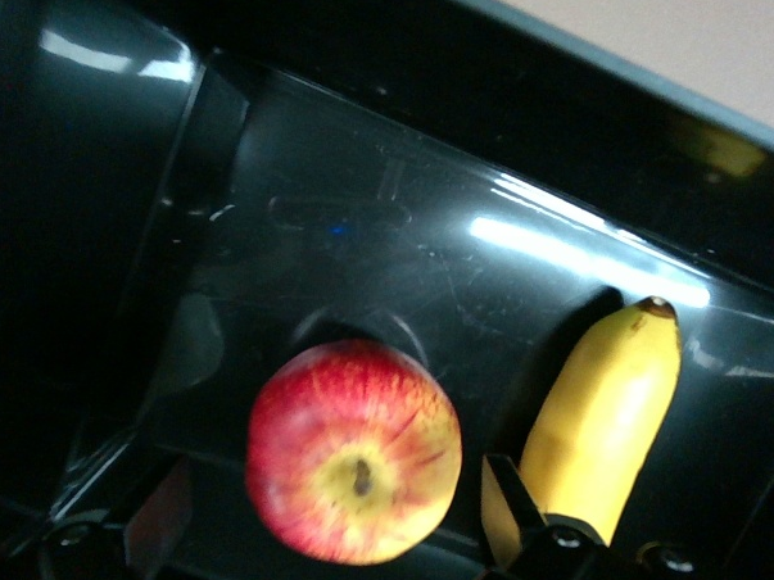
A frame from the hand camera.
Could you work out how far sideways the hand has to go to line up with the red-and-yellow apple seen at (353, 451) in millimeters? Reply in plain English. 6 mm right, approximately.
How far forward of the tool tip is the banana seen at (601, 418), along the tool axis in millimeters? Reply in plain English. 23 mm in the pointing direction.
Is the banana seen at (601, 418) left or right of the gripper, and by how much in millimeters? Reply in plain English. It's 98 mm right.
